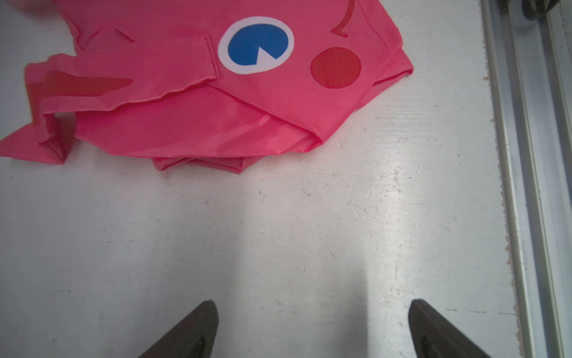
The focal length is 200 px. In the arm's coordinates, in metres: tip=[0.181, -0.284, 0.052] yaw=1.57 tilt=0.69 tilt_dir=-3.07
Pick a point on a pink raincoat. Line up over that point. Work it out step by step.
Pink raincoat: at (217, 92)
Spot straight below the gripper: (299, 279)
Error right in the image ≈ -0.055 m
Error up in the image ≈ 0.118 m
Image right, in the arm's axes = (cos(yaw), sin(yaw)) = (cos(1.57), sin(1.57)) = (0.001, 1.000)
Image up, in the arm's axes = (-sin(yaw), cos(yaw)) = (-1.000, 0.001)
Move = error right · image right + error up · image up = -0.055 · (0.001, 1.000) + 0.118 · (-1.000, 0.001) = (-0.118, -0.055) m
Target = tip + move = (0.181, -0.284) + (-0.118, -0.055) = (0.063, -0.339) m
Distance to move = √((-0.118)² + (-0.055)²) = 0.130 m
Lined up before moving (within 0.02 m)? 0.130 ≥ 0.02, so no
